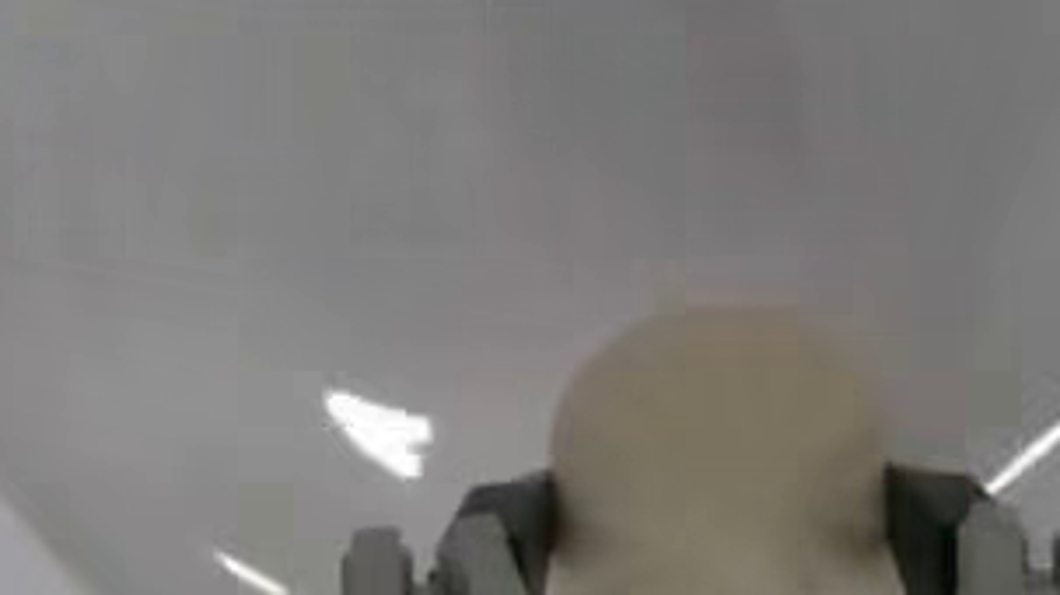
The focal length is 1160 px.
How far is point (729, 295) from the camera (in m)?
0.299
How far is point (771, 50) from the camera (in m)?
0.298
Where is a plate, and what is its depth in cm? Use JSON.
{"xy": [271, 113], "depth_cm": 28.7}
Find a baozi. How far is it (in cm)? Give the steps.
Pixel: (718, 453)
Endpoints: (552, 456), (884, 450)
Size in the image = √((884 − 552)² + (456 − 450)²) = 332 px
True size ≈ 6.4 cm
Depth = focal length × true size / size in the image = 1160 × 6.4 / 332 = 22.4 cm
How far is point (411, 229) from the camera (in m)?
0.291
